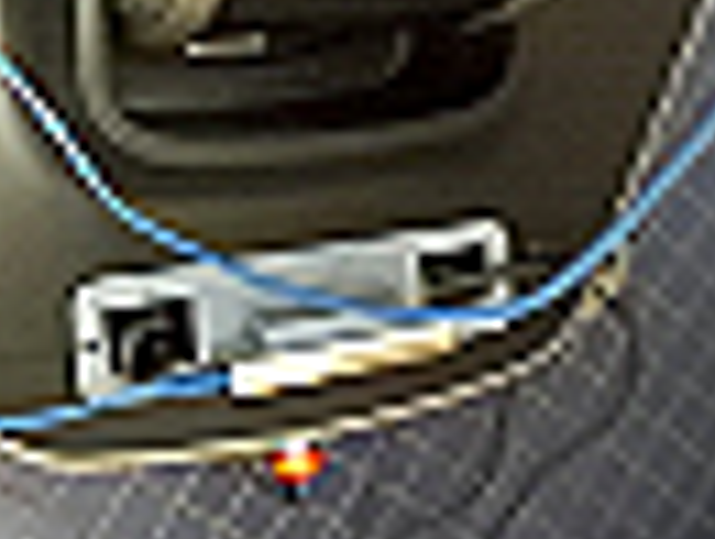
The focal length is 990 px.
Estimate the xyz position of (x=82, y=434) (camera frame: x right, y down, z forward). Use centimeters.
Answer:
(-11.4, 7.0, 40.4)

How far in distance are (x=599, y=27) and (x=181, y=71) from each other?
8.39 inches

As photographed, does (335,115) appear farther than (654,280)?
No

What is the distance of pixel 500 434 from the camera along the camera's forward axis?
1031 mm

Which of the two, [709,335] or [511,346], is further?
[709,335]

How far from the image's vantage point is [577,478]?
1104mm

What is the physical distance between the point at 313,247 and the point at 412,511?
596 mm

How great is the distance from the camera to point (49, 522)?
78.1 centimetres

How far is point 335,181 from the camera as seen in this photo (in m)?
0.453

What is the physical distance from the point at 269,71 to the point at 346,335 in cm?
13.4

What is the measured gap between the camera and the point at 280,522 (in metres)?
0.904

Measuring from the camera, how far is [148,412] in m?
0.419

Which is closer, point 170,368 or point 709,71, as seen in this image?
point 170,368

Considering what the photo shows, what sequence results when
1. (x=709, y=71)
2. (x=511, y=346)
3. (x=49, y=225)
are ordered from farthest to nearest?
(x=709, y=71)
(x=511, y=346)
(x=49, y=225)

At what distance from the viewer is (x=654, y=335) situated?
1115mm

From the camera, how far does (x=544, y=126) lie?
512 millimetres

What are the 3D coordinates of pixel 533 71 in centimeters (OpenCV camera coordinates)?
(8.3, -9.7, 50.3)

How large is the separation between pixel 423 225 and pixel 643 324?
0.677 metres

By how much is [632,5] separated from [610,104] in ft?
0.166

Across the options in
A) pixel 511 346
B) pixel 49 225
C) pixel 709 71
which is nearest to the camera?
pixel 49 225

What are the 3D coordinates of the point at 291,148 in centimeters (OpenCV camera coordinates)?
(-2.7, -5.0, 41.0)

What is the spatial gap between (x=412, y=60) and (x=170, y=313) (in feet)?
0.597

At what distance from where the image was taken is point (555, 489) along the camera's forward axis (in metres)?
1.091
